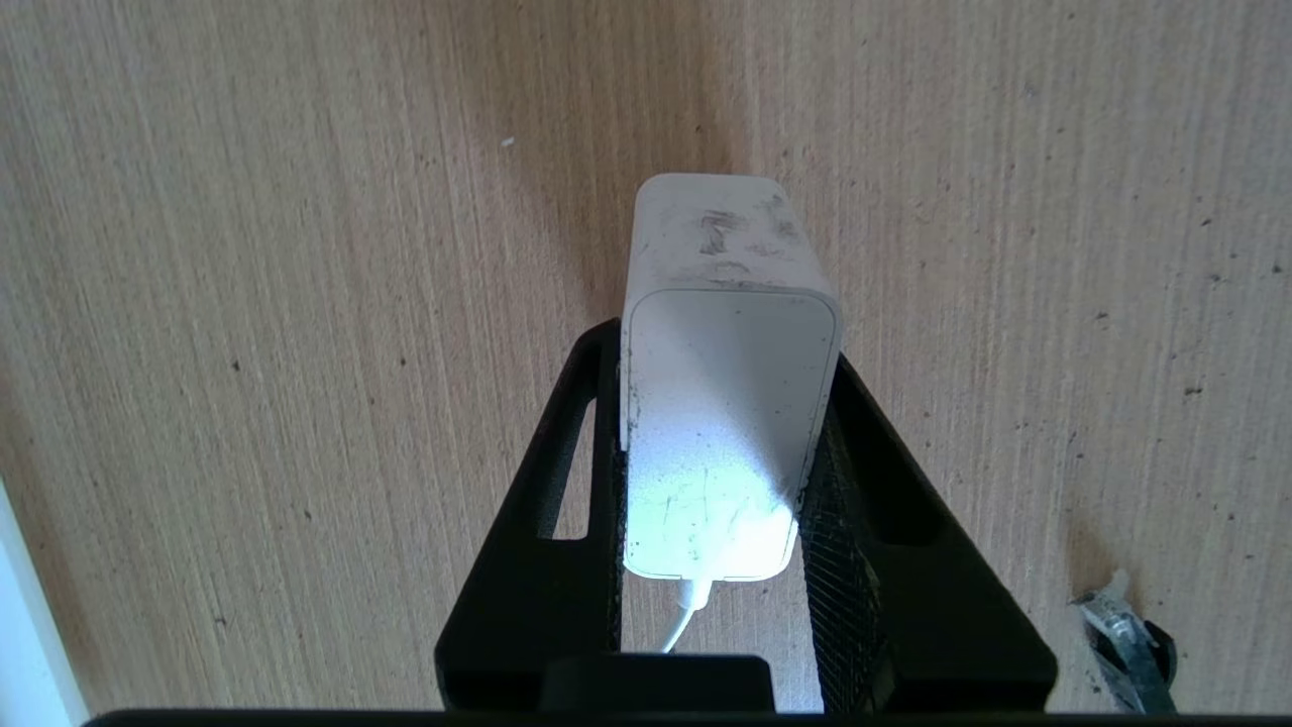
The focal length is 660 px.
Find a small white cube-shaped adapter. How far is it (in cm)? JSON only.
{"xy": [729, 349], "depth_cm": 9.2}
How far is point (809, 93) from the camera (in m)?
0.135
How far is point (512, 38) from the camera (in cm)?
13.1
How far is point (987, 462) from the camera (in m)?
0.159
